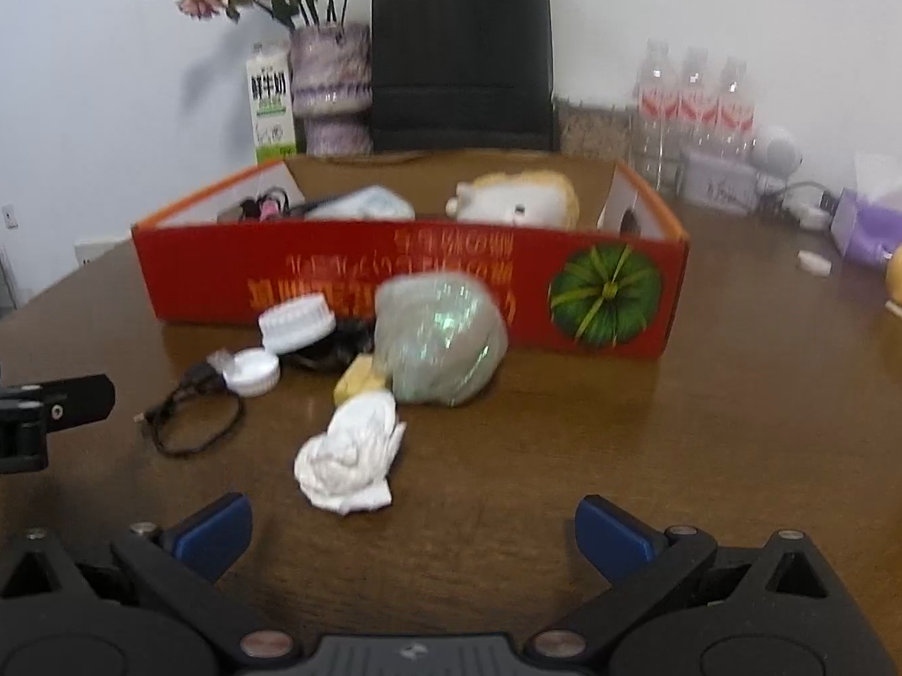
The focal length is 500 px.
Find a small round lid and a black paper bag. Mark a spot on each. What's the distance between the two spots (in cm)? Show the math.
Small round lid: pixel (301, 321), depth ≈ 25.3 cm
Black paper bag: pixel (461, 34), depth ≈ 56.7 cm
Gap across the image ≈ 46.4 cm
Depth gap = 56.7 - 25.3 = 31.4 cm
Straight-line distance = √(gap across the image² + depth gap²) = √(46.4² + 31.4²) = 56.0 cm
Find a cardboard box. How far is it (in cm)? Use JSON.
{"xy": [598, 288], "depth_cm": 23.9}
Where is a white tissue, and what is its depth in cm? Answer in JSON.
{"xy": [341, 469], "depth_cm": 18.1}
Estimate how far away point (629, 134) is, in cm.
57.9
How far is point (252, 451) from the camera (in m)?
0.21
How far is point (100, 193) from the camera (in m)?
1.04
